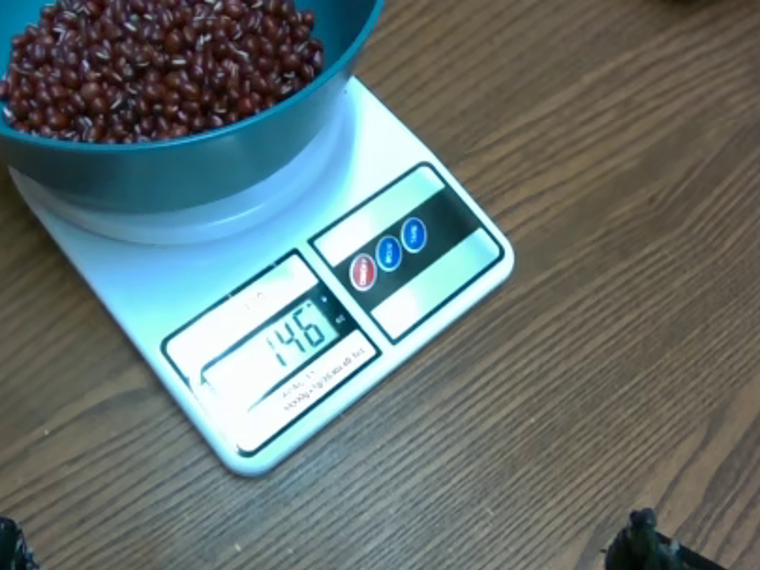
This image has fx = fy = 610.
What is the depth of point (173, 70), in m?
0.236
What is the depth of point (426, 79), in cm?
31.3
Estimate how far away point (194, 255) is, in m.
0.243
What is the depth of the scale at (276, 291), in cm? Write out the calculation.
Physical size ≈ 15.0 cm
Opposite edges: (126, 332), (401, 123)
Apparent size = √((401 - 126)² + (332 - 123)²) = 345 px
Depth = focal length · physical size / apparent size = 610 · 15.0 / 345 = 26.5 cm
